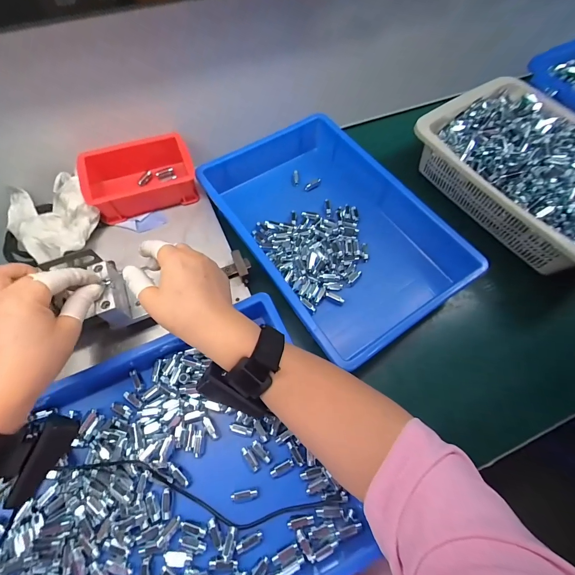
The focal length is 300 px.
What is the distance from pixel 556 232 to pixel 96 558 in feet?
2.126

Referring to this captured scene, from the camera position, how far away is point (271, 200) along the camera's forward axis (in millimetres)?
509

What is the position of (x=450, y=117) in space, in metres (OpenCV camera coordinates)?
(0.265, -0.276, 0.489)

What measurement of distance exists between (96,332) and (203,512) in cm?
24.3

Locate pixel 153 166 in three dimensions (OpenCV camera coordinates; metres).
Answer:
(-0.210, -0.189, 0.472)

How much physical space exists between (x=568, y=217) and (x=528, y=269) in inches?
3.11

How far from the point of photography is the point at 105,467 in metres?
0.322

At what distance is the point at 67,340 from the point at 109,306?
0.171ft

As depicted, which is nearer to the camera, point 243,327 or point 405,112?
point 243,327

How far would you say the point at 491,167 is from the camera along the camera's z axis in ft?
1.427

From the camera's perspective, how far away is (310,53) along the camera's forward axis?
487mm

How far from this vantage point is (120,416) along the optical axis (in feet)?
1.166

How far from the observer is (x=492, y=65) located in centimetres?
60.8

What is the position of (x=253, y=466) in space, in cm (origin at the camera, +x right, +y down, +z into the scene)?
(-3.8, 19.7, 33.2)

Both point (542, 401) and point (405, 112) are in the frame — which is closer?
point (542, 401)

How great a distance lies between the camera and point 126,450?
33.4cm

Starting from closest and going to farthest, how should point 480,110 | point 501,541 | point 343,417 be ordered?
point 501,541, point 343,417, point 480,110

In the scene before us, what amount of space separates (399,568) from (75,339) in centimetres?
34.2

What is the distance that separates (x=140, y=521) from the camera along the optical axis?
0.309m

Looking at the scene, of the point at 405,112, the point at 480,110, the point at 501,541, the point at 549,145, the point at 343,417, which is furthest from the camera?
the point at 405,112

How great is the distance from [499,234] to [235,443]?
48.2 centimetres

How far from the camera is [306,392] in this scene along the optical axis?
0.964 feet
